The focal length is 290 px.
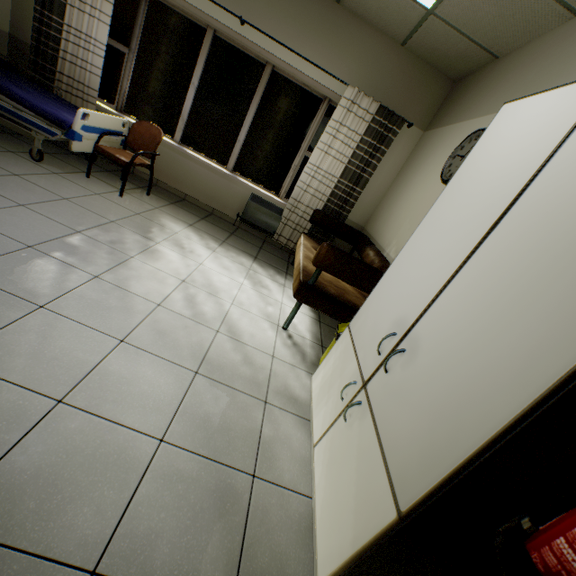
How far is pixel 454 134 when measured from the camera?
329cm

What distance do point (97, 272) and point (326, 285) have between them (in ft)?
6.38

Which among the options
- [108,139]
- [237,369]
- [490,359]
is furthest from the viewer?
[108,139]

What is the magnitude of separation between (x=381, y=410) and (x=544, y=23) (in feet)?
11.4

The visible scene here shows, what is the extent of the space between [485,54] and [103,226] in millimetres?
4466

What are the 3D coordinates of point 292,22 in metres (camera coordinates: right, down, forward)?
(0.05, -3.57, 3.88)

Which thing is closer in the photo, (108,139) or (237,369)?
(237,369)

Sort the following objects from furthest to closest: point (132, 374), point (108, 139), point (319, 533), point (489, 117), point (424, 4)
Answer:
1. point (108, 139)
2. point (424, 4)
3. point (489, 117)
4. point (132, 374)
5. point (319, 533)

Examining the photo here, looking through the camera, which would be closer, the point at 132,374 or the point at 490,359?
the point at 490,359

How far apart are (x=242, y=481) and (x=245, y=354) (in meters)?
0.94

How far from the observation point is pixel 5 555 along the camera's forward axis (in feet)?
2.96

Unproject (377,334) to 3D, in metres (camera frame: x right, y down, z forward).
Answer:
(0.49, 0.25, 1.58)

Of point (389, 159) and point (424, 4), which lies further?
point (389, 159)

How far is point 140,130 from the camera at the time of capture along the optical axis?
3.88 m

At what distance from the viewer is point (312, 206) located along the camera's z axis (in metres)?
4.65

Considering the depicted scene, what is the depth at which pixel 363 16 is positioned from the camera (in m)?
3.71

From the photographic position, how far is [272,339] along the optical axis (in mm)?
2602

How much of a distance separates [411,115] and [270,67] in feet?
7.16

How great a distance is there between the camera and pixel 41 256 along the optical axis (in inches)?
82.8

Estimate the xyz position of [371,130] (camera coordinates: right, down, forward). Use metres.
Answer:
(1.22, -2.29, 4.21)

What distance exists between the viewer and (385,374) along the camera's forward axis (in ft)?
4.40

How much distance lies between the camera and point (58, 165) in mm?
3598

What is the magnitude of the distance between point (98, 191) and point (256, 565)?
13.0ft
